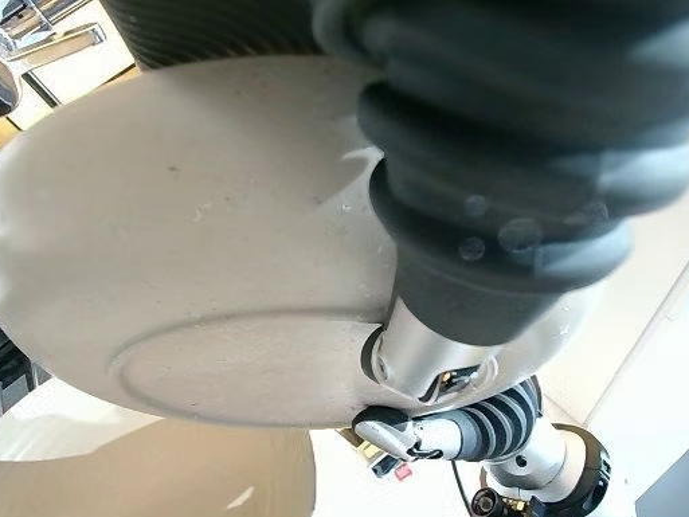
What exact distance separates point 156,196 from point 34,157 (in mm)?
25

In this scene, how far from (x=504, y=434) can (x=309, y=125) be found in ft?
0.589

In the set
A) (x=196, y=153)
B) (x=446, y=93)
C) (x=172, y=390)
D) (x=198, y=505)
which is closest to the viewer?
(x=446, y=93)

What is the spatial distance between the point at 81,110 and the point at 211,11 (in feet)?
0.105

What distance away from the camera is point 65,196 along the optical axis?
0.271ft

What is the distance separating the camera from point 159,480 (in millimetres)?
228

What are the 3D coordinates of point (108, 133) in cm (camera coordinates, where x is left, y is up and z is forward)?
(4.4, 2.3, 7.9)

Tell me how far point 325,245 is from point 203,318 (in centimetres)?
3.4

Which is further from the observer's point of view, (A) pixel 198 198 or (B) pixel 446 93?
(A) pixel 198 198

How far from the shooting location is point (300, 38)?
0.230ft

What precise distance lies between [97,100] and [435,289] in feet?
0.234

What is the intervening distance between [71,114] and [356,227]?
5.8 cm

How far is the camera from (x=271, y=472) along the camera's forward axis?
218 millimetres

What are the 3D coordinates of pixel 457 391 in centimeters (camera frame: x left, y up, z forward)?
(-3.9, -4.7, 14.6)

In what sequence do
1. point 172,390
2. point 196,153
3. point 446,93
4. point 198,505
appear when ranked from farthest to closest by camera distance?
1. point 198,505
2. point 172,390
3. point 196,153
4. point 446,93

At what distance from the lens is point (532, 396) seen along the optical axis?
211 mm

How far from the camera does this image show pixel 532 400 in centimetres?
20.9

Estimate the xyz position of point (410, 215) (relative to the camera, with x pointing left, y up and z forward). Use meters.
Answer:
(-0.010, 0.007, 0.067)

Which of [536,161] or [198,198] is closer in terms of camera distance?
[536,161]

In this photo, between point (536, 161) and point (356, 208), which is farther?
point (356, 208)

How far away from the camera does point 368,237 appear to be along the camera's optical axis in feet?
0.292

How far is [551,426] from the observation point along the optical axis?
261 mm

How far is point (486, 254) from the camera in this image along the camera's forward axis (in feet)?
0.217
